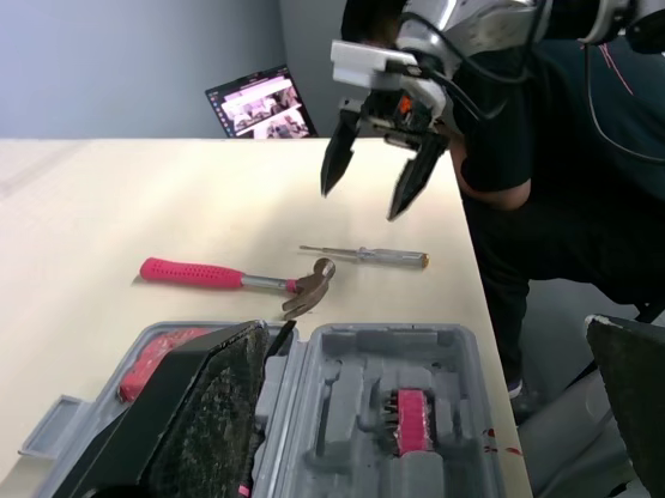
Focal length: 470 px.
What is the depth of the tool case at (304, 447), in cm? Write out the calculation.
Real size: about 27.1 cm
Endpoints: (23, 447), (496, 447)
Size in pixels = 496 - 23 = 473 px
Distance = focal length * real size / size in pixels = 470 * 27.1 / 473 = 26.9 cm
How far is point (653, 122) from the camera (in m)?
0.778
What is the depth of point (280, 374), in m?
0.306
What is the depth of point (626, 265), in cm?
84.3
